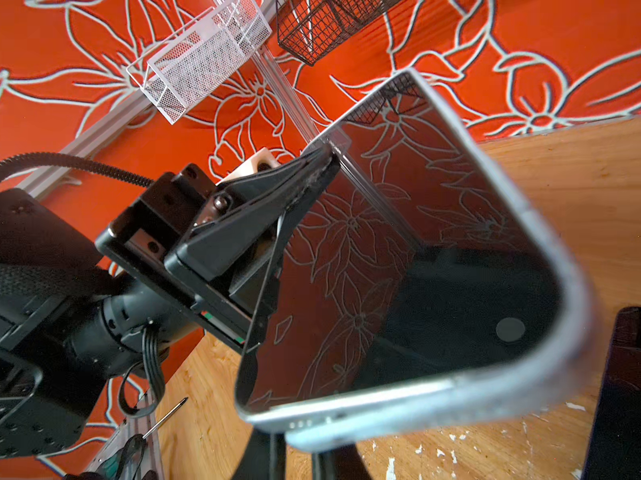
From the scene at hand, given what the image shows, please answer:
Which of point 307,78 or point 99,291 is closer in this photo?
point 99,291

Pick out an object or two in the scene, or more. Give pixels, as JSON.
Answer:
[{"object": "phone case", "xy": [404, 428]}]

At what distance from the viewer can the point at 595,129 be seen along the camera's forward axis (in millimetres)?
385

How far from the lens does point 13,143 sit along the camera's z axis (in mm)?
427

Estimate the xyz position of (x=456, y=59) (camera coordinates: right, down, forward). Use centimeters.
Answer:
(22.3, -28.1, 45.6)

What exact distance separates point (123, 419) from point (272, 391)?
736 mm

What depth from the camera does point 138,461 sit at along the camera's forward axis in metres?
0.456

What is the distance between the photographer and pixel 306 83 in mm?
678

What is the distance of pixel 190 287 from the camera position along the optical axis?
0.121 meters

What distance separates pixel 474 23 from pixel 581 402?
456 millimetres

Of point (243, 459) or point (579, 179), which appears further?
point (579, 179)

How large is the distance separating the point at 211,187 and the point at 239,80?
623mm

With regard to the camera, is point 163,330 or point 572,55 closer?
point 163,330

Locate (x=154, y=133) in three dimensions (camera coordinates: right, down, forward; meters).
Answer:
(-0.366, -0.219, 0.560)

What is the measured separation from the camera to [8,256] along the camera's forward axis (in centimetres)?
12.4

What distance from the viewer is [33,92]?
0.436 metres

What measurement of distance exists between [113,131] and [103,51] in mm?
148

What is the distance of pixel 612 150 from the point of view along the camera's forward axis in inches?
13.79
